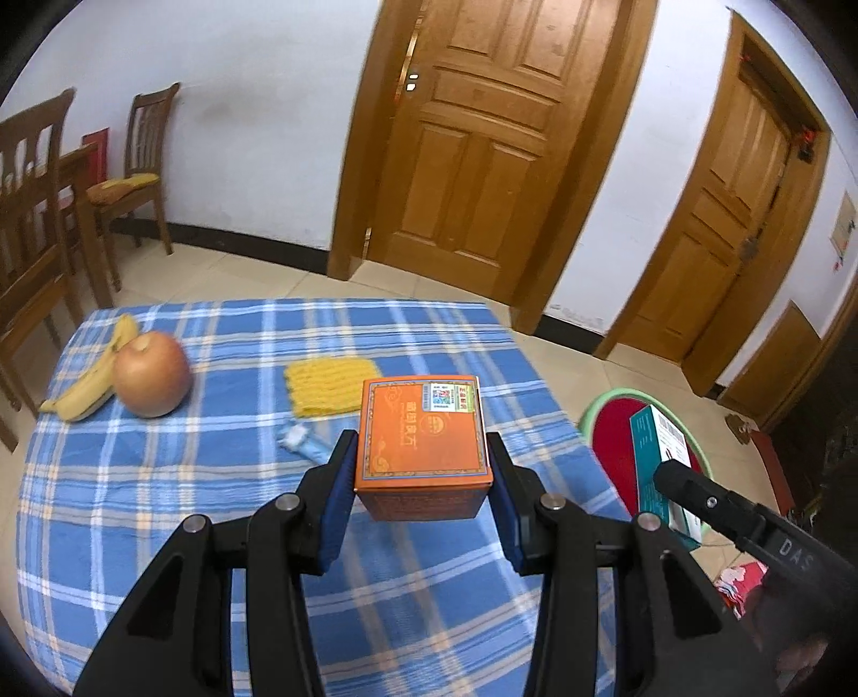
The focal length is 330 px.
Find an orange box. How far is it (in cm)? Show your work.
Pixel: (421, 446)
Edges: (358, 449), (486, 447)
Size in pixels = sqrt((486 - 358)^2 + (449 - 447)^2) = 128 px
Physical size: about 4.1 cm
Distance from the camera = focal length * physical size / size in pixels = 330 * 4.1 / 128 = 10.6 cm
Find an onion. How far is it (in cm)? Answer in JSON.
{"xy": [150, 369], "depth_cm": 18.1}
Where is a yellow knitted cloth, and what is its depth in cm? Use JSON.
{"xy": [323, 385], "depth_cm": 27.2}
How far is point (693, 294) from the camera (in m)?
1.406
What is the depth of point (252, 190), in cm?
120.6
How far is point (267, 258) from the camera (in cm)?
142.1
